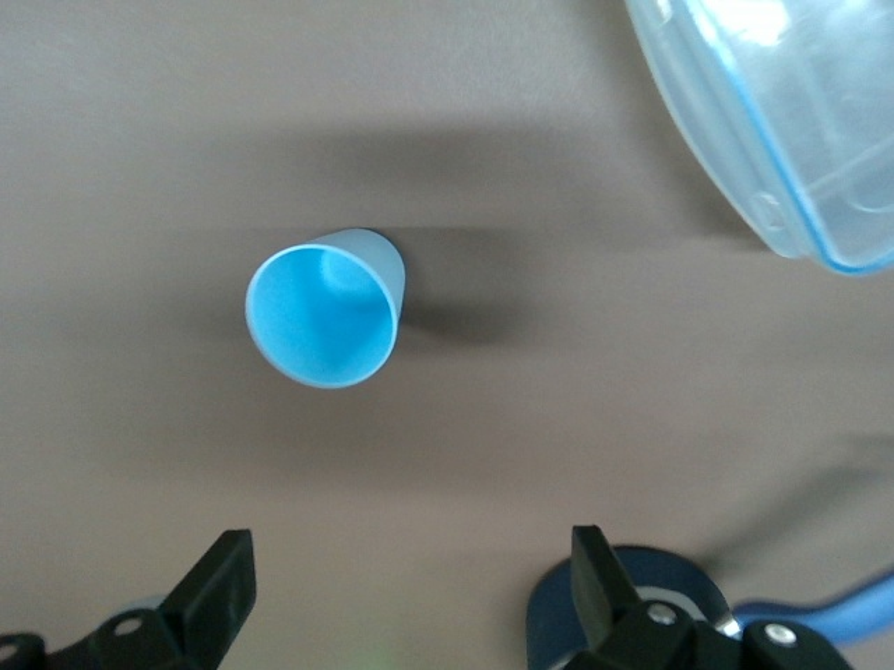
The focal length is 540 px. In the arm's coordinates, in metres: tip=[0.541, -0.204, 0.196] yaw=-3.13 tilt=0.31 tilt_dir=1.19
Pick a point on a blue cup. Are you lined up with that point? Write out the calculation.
Blue cup: pixel (324, 300)
Spot straight below the gripper: (468, 307)
Error right in the picture ≈ -0.089 m
Error up in the picture ≈ 0.007 m
Picture right, in the arm's axes = (cos(yaw), sin(yaw)) = (cos(-3.13), sin(-3.13)) = (-1.000, -0.012)
Picture up, in the arm's axes = (-sin(yaw), cos(yaw)) = (0.012, -1.000)
Move = error right × picture right + error up × picture up = -0.089 × (-1.000, -0.012) + 0.007 × (0.012, -1.000) = (0.089, -0.006) m
Target = tip + move = (0.541, -0.204) + (0.089, -0.006) = (0.630, -0.210) m
Distance to move = √(0.089² + (-0.006)²) = 0.089 m
Lined up (within 0.02 m)? 0.089 ≥ 0.02, so no
